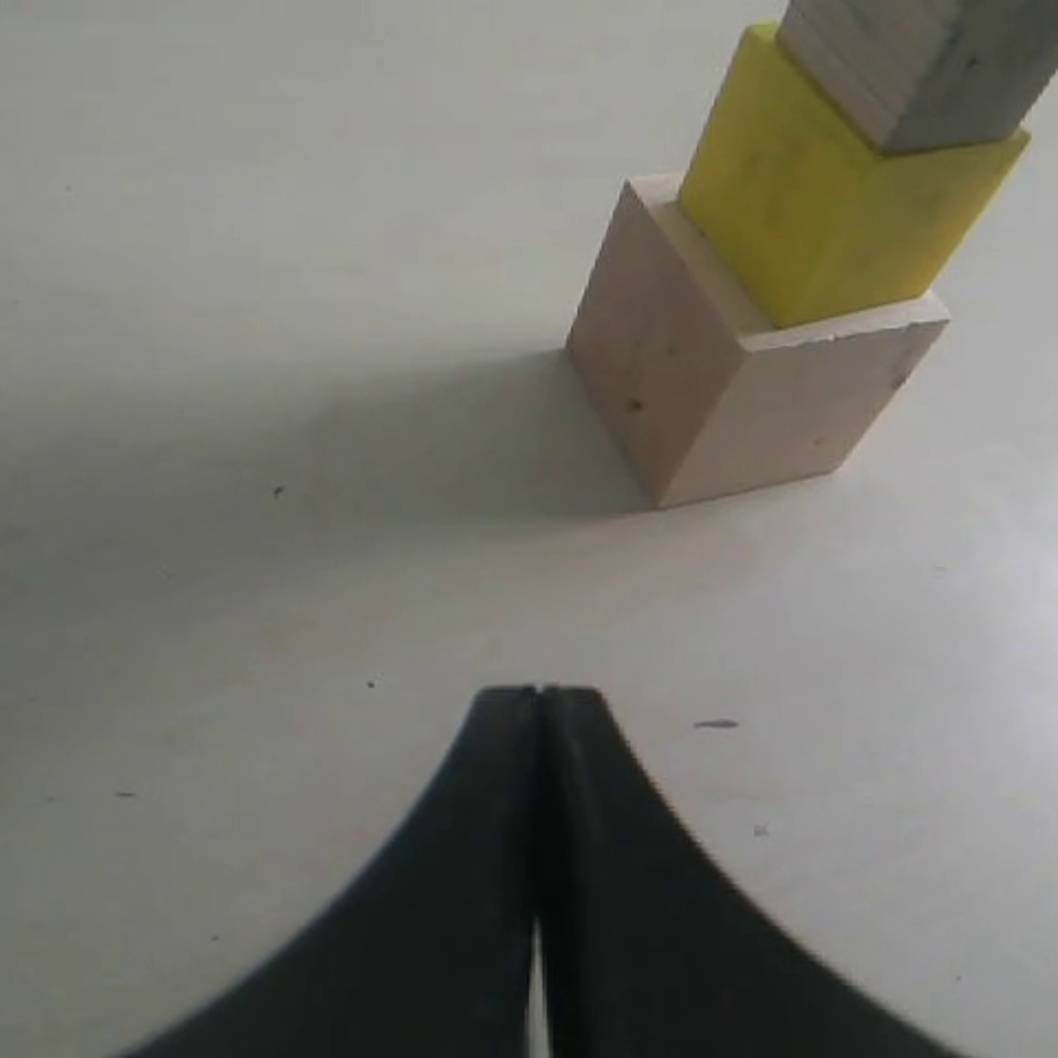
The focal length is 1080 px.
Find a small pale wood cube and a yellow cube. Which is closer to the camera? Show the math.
Small pale wood cube: pixel (721, 406), depth: about 32.7 cm
Yellow cube: pixel (829, 225), depth: about 29.0 cm
Compare the depths: 29.0 < 32.7
Answer: yellow cube
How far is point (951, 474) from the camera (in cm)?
41.5
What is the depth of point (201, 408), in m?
0.348
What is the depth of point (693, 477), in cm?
35.8
